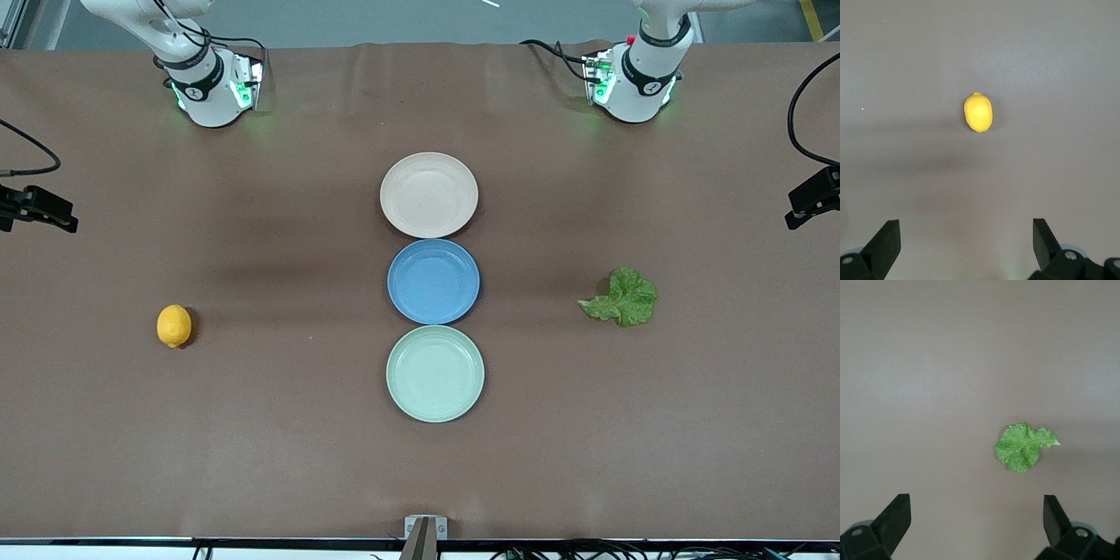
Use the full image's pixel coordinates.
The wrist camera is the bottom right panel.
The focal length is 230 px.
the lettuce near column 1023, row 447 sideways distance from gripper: 9.5 centimeters right
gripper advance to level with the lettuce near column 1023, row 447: 43.5 centimeters
